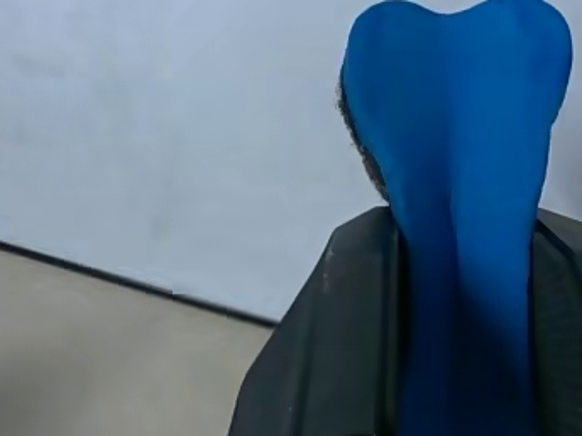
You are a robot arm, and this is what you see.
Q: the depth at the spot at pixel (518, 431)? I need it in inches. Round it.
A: 3
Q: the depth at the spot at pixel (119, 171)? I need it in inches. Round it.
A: 8
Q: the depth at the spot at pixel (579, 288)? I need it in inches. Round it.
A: 3
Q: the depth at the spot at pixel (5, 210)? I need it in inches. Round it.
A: 10
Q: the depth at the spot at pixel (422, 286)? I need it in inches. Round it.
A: 3
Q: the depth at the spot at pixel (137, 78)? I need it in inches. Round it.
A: 7
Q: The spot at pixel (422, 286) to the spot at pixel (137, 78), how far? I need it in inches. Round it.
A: 5
